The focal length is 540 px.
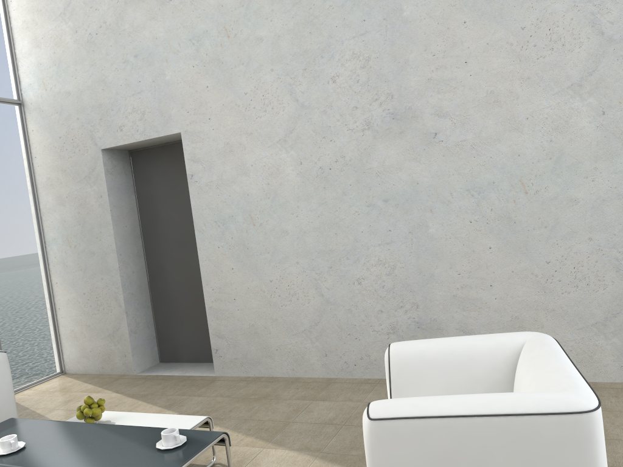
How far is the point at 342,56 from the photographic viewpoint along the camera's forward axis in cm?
390

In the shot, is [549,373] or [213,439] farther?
[213,439]

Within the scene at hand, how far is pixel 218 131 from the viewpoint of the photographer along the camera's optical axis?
4.39m

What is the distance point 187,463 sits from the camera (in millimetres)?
2194

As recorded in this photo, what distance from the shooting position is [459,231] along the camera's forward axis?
12.1 ft

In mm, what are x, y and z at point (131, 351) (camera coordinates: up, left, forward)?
(-1094, 1670, 5012)

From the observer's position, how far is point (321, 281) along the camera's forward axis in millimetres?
4151

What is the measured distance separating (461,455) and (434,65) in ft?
9.01

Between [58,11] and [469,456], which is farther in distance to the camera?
[58,11]

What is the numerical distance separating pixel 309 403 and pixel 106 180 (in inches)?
109

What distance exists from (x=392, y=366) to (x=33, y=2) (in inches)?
192

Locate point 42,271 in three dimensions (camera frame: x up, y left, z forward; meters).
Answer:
(-0.37, 2.64, 5.31)

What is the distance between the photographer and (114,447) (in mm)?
2420

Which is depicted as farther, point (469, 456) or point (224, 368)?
point (224, 368)

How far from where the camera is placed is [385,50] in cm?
377

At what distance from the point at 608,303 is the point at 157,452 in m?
2.78

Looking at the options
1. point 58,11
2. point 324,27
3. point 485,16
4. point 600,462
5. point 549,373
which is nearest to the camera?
point 600,462

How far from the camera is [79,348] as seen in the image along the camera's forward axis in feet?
17.3

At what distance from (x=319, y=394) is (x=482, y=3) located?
2.87m

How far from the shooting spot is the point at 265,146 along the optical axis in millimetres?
4227

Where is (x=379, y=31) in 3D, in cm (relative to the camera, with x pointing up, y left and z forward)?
(141, -48, 378)

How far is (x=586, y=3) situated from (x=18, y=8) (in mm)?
4894

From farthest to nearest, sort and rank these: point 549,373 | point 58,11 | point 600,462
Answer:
point 58,11
point 549,373
point 600,462
